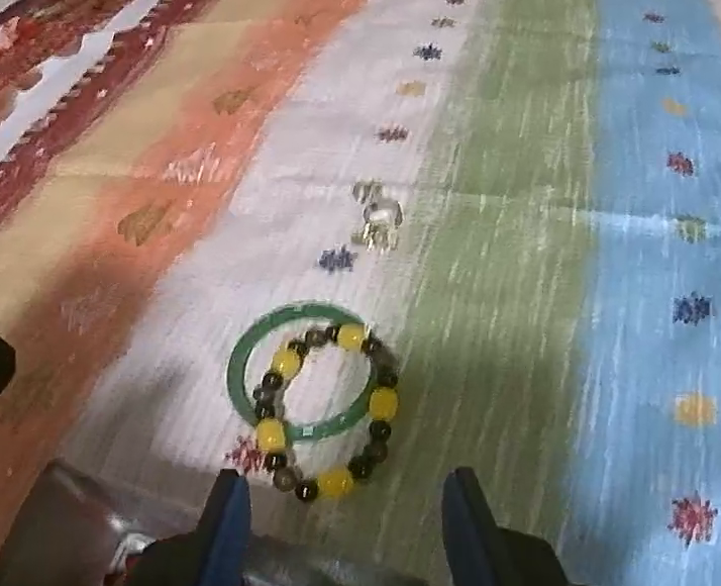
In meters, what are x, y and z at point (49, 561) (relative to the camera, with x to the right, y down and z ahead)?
(-0.116, 0.098, 0.194)

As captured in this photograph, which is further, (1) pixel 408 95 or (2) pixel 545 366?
(1) pixel 408 95

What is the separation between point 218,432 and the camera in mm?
275

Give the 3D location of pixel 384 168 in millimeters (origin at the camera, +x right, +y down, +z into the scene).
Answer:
(15, -79, 387)

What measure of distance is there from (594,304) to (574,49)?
0.886ft

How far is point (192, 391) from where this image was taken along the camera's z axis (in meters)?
0.291

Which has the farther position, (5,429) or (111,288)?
(111,288)

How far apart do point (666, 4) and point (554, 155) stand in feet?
0.962

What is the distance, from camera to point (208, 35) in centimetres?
56.5

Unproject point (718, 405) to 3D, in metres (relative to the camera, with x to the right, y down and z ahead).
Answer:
(0.162, 0.048, 0.243)

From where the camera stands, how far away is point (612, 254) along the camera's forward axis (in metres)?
0.314

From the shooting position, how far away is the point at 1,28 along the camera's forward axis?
70.0cm

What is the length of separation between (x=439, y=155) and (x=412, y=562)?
9.97 inches

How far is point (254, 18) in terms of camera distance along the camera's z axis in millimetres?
573

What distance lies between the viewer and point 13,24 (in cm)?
70.1

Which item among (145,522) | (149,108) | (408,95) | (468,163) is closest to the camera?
(145,522)

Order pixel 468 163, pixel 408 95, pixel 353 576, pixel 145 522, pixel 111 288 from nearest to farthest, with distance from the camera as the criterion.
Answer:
pixel 353 576 → pixel 145 522 → pixel 111 288 → pixel 468 163 → pixel 408 95

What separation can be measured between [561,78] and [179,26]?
399 mm

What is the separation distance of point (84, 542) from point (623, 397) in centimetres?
23.5

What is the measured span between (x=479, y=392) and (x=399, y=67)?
29.8 cm

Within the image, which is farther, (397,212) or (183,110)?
(183,110)

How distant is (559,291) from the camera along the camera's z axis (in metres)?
0.302

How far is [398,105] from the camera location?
0.431m
